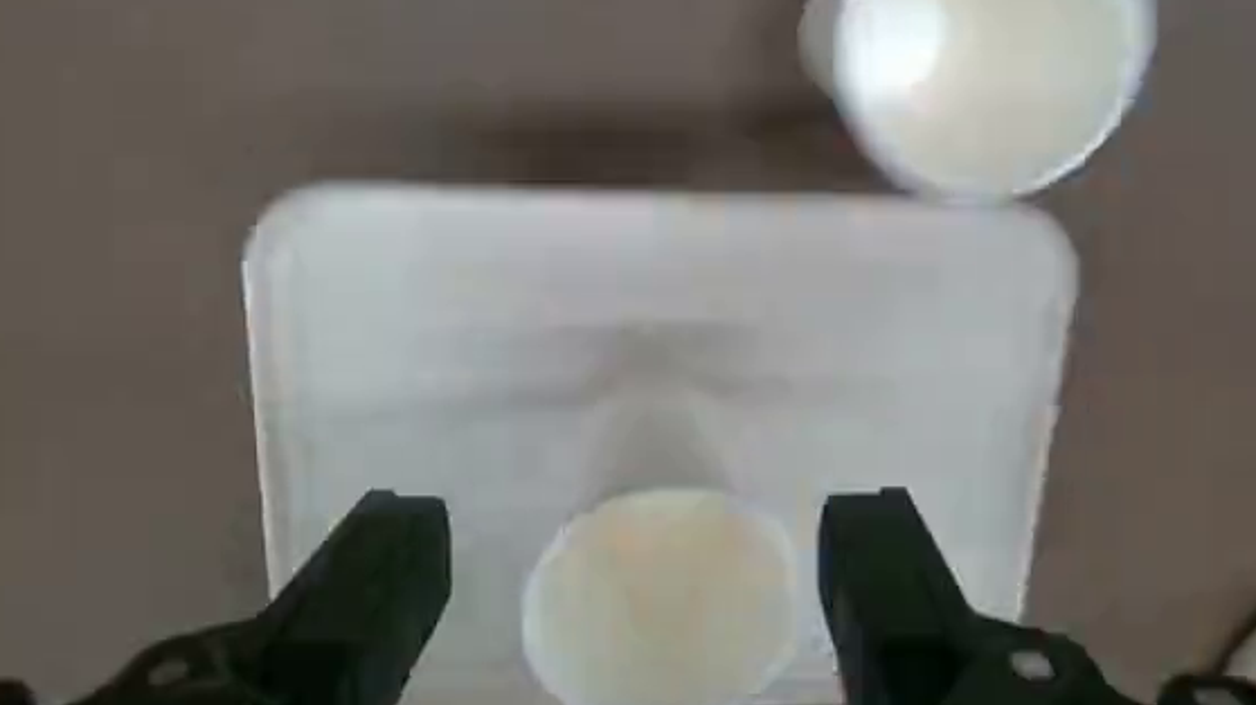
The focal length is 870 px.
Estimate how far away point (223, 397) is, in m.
0.315
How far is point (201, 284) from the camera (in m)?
0.305
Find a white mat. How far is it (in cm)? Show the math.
Location: (419, 408)
Endpoints: (257, 453), (1047, 453)
Apparent size = 1047 − 257 = 790 px
Actual size ≈ 30.6 cm
Distance from the camera = focal length × actual size / apparent size = 870 × 30.6 / 790 = 33.7 cm
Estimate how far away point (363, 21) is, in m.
0.290
